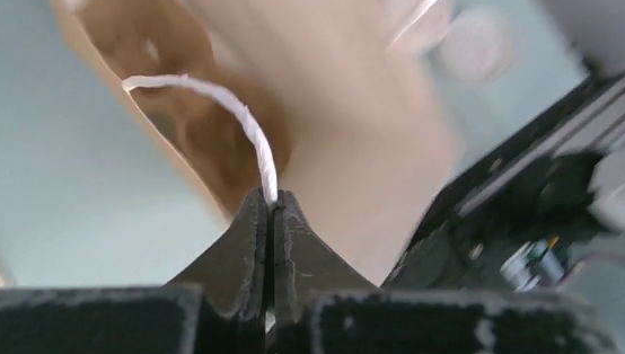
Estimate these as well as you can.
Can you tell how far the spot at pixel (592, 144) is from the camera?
Relative to the camera, the spot at pixel (592, 144) sits at a depth of 70.0 cm.
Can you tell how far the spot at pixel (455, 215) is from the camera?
Relative to the camera, the spot at pixel (455, 215) sits at a depth of 60.7 cm.
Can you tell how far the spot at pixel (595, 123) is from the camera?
Relative to the camera, the spot at pixel (595, 123) sits at a depth of 71.1 cm.
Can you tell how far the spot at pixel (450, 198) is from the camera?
Relative to the camera, the spot at pixel (450, 198) sits at a depth of 61.5 cm.
